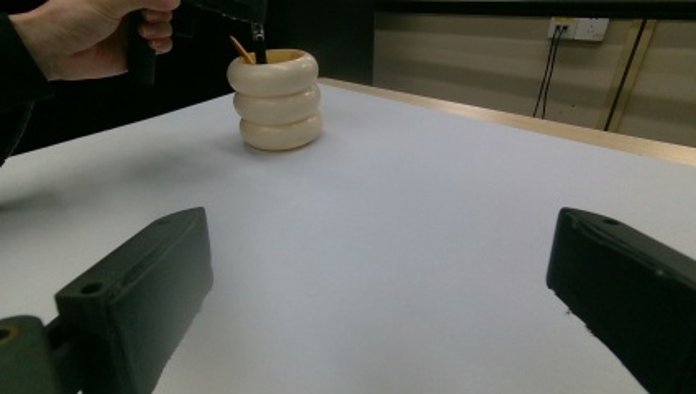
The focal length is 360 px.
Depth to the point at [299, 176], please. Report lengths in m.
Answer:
0.367 m
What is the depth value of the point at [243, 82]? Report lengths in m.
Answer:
0.377 m
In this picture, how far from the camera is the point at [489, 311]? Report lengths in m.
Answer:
0.214 m
